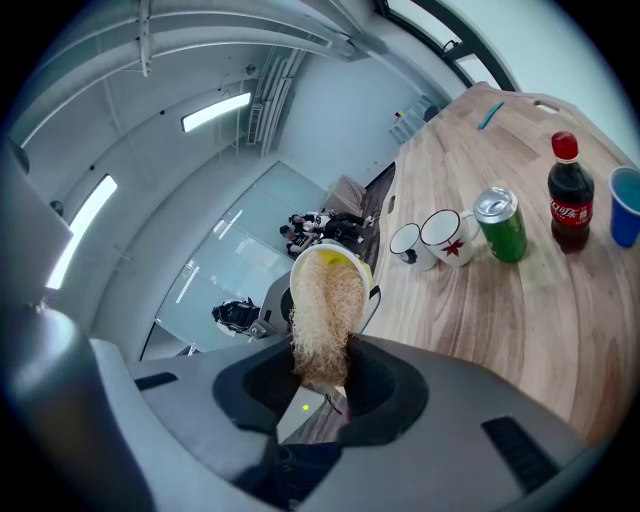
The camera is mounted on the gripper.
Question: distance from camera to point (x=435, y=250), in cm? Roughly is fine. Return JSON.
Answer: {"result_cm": 22}

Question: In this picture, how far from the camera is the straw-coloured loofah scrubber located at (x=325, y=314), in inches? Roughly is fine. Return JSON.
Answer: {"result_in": 4}

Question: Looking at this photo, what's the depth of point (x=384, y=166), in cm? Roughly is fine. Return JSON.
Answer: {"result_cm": 284}

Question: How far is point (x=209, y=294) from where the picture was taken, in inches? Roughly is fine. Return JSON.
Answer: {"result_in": 87}

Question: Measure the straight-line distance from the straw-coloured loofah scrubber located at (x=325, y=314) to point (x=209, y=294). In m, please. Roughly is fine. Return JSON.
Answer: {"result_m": 2.94}

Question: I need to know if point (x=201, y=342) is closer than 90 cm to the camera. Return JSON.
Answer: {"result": false}

